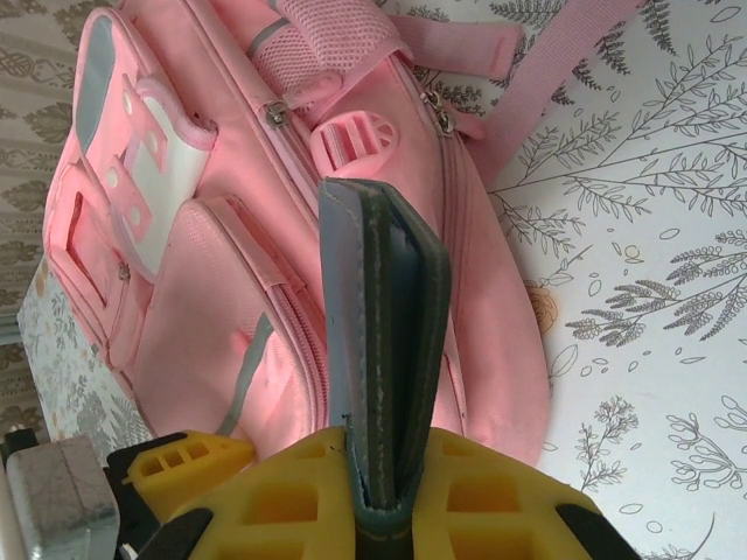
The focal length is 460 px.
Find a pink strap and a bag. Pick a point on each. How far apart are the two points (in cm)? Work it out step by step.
Pink strap: at (475, 49), depth ≈ 24.9 cm
Bag: at (216, 107), depth ≈ 23.4 cm
Difference in the image plane ≈ 14.2 cm
Depth difference = 24.9 - 23.4 = 1.5 cm
Total distance = √(difference in the image plane² + depth difference²) = √(14.2² + 1.5²) = 14.3 cm
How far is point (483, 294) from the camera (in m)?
0.216
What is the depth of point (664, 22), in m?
0.196
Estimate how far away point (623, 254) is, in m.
0.213
